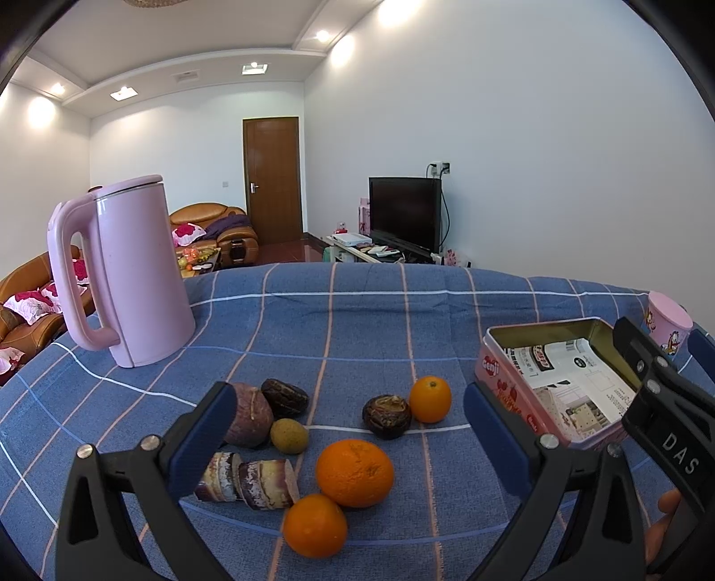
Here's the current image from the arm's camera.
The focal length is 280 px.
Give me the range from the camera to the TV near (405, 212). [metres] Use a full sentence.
Seen from the camera, the TV near (405, 212) lies at a depth of 1.696 m.

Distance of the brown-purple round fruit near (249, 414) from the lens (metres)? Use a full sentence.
The distance from the camera to the brown-purple round fruit near (249, 414) comes out to 0.162 m.

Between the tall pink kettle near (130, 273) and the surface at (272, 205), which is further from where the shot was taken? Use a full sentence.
Of the pair the surface at (272, 205) and the tall pink kettle near (130, 273), the one farther out is the surface at (272, 205).

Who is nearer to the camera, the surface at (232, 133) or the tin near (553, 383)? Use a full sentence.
In this photo, of the surface at (232, 133) and the tin near (553, 383), the one closer to the camera is the tin near (553, 383).

